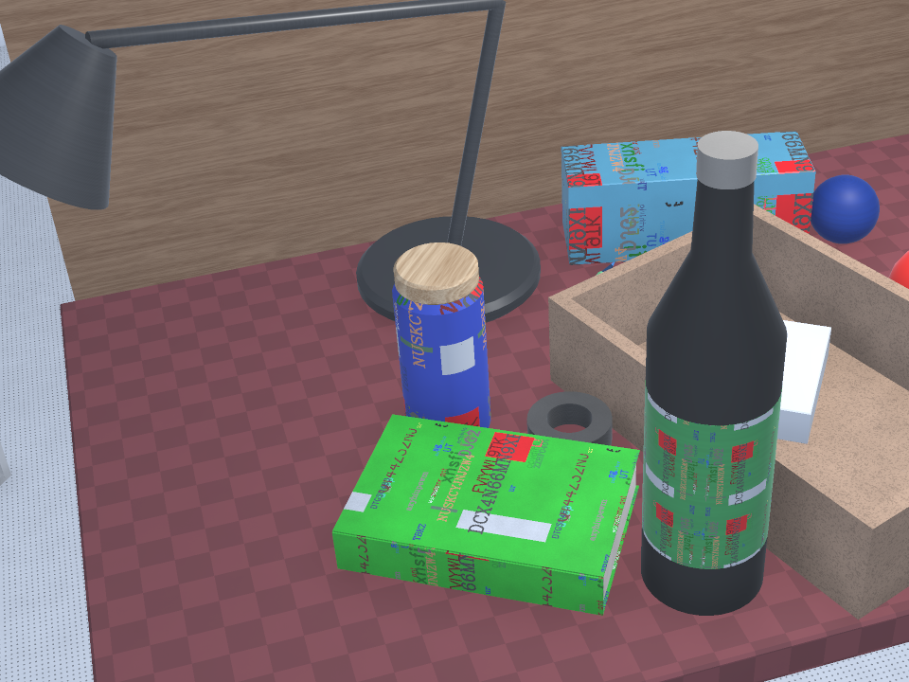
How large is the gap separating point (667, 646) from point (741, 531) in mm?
84

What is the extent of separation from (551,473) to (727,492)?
153 millimetres

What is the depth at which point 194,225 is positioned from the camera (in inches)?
58.04

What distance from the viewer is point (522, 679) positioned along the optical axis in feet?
2.677

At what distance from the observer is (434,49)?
143.5 cm

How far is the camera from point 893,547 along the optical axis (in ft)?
2.686

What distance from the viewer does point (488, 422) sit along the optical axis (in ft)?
3.246

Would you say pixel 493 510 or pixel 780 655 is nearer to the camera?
pixel 780 655

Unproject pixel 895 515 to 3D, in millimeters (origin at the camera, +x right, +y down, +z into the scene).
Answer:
(253, 100, 801)

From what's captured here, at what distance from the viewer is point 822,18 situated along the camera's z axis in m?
1.542

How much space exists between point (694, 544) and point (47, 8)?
2.733ft

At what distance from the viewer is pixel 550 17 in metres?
1.451

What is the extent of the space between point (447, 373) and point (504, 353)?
0.458ft

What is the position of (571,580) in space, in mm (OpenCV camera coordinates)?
(70, 144, 841)

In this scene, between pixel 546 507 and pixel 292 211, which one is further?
pixel 292 211

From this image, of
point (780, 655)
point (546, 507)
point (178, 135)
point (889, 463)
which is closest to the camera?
point (780, 655)

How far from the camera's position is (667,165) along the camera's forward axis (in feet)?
3.731
